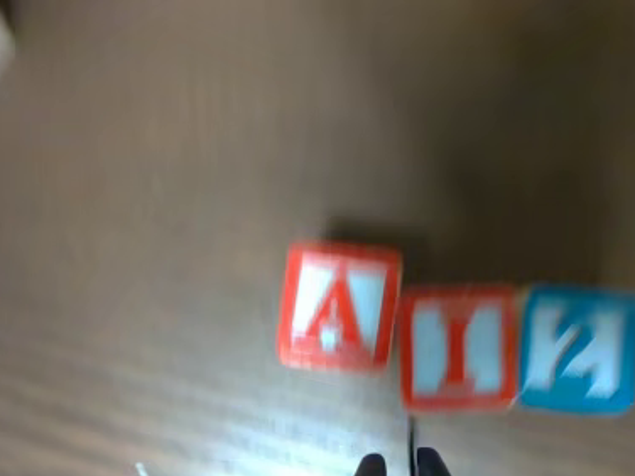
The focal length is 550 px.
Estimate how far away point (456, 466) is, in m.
0.171
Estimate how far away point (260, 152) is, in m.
0.176
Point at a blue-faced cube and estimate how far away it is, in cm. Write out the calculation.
Position in the image: (583, 323)
Endpoints: (576, 413), (585, 288)
Span in pixels = √((585 − 576)² + (413 − 288)²) = 125 px
Actual span ≈ 3.2 cm
Depth = focal length × actual span / span in pixels = 550 × 3.2 / 125 = 14.1 cm
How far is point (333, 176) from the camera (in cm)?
17.5
